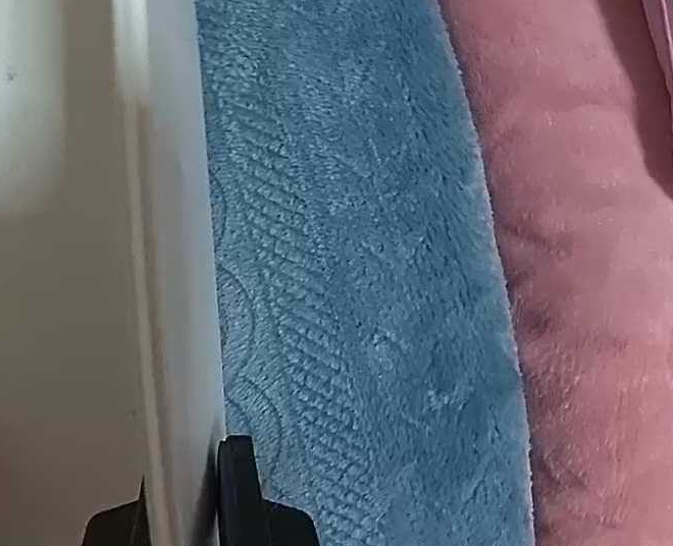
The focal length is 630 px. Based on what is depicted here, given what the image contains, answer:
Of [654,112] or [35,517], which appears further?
[654,112]

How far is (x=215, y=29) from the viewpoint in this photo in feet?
0.50

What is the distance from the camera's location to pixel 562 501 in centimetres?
31.9

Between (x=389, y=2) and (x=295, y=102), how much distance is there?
0.04 metres

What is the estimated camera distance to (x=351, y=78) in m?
0.16

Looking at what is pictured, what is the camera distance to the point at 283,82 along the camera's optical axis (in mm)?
155

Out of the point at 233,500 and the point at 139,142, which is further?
the point at 233,500

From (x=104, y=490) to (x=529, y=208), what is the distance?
0.25 m

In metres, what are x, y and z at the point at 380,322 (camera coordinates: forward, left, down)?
(0.155, -0.011, 0.012)

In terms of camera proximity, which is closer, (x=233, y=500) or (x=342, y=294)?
(x=233, y=500)

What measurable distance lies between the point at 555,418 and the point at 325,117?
0.23 metres

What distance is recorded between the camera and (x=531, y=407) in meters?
0.33

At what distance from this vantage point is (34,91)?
0.15 meters

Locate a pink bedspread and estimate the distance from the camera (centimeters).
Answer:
[651, 390], 31.1 centimeters

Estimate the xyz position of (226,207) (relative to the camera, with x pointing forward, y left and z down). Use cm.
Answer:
(15.3, 2.7, -1.6)

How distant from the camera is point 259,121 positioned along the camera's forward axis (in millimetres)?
154

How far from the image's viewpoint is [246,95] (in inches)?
6.06

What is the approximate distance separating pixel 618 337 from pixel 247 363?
235 millimetres
